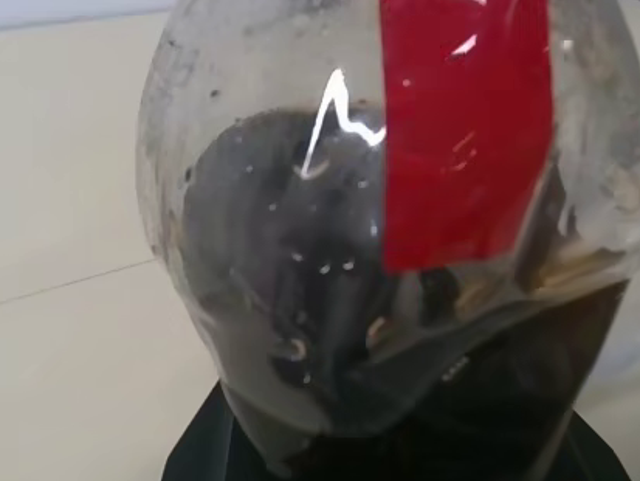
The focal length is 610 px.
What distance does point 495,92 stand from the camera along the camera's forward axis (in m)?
0.064

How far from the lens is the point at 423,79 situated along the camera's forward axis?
64 millimetres

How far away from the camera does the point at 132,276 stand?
0.720 ft

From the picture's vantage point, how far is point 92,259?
0.751 ft

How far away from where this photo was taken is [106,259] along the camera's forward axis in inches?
8.97

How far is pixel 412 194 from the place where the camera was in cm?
6.4

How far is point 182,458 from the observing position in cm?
6.7
